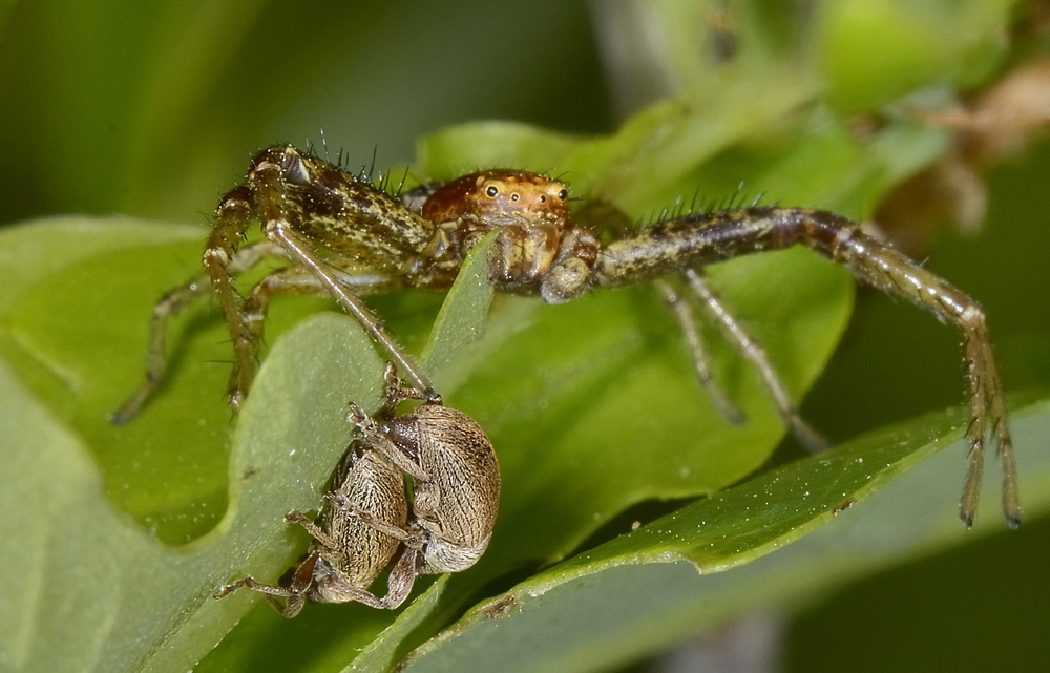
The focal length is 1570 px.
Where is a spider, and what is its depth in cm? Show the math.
Position in the image: (541, 265)
Endpoints: (213, 233), (982, 328)
Size in the image = sqrt((982 - 213)^2 + (328 - 233)^2) = 775 px
Actual size: about 1.2 cm
Distance from the camera = focal length * actual size / size in the image = 1570 * 1.2 / 775 = 2.4 cm
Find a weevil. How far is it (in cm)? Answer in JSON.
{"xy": [437, 487], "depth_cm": 2.1}
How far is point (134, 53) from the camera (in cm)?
2.7
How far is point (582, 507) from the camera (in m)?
0.022
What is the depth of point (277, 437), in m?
0.017
